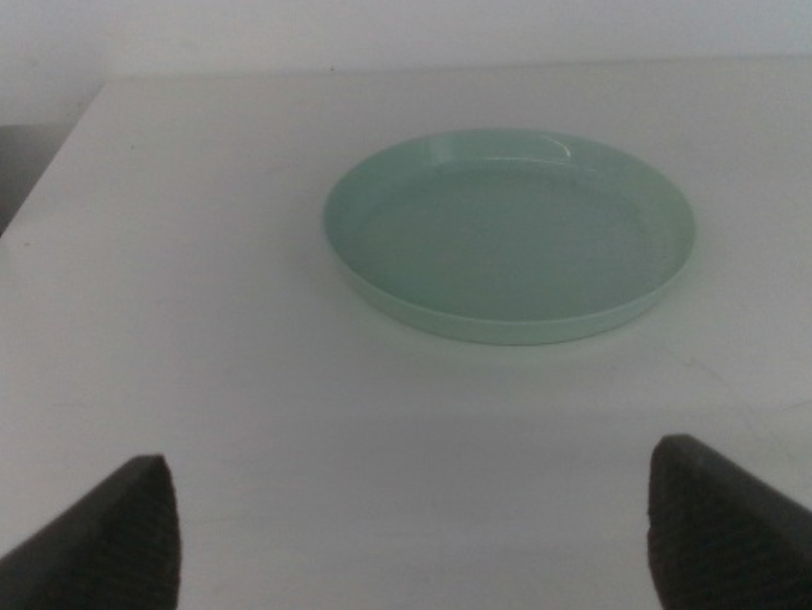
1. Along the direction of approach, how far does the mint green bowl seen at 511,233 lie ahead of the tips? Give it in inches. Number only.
11.8
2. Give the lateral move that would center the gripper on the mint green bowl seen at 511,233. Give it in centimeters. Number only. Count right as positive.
5.8
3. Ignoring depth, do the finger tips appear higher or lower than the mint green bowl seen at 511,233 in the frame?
lower
